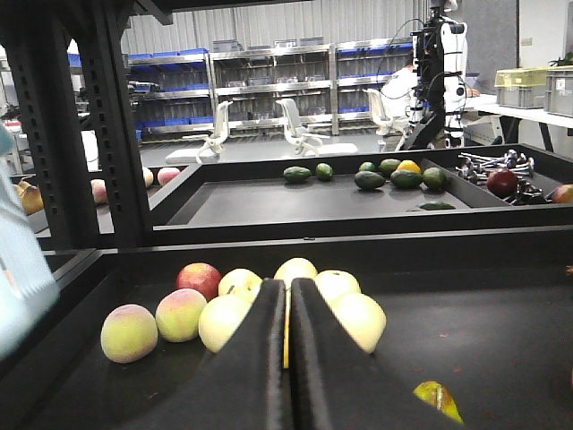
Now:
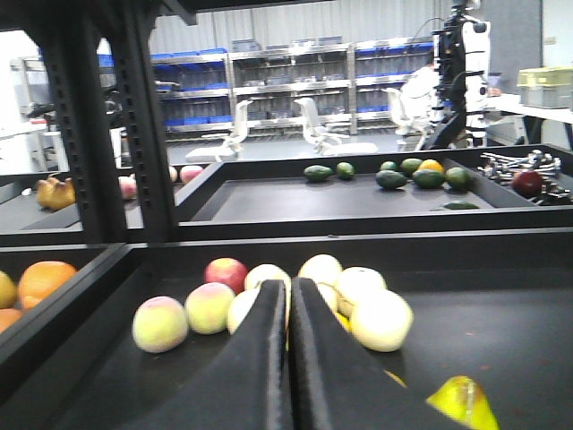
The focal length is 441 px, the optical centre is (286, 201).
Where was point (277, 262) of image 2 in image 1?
[251, 266]
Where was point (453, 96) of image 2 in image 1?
[431, 96]
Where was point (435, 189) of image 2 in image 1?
[412, 189]
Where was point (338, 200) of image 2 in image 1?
[317, 201]
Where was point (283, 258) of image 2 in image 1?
[258, 262]
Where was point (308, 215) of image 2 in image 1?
[286, 217]
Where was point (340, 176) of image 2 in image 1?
[319, 177]
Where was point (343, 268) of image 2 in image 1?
[318, 271]
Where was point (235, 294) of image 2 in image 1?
[208, 300]
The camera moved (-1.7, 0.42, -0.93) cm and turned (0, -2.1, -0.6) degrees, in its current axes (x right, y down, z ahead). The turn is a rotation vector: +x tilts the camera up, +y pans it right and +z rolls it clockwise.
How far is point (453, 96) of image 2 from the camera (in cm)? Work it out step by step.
In image 1: (431, 96)
Lens distortion: small
Corrected for the turn = (431, 96) rotated by (0, 2.1, 0.6) degrees = (450, 96)
Parallax in x = 450 - 453 = -3 px, too small to triangulate
Depth ≈ 236.8 cm
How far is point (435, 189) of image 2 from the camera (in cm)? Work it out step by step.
In image 1: (412, 189)
Lens distortion: small
Corrected for the turn = (412, 189) rotated by (0, 2.1, 0.6) degrees = (430, 190)
Parallax in x = 430 - 435 = -5 px, too small to triangulate
Depth ≈ 134.3 cm
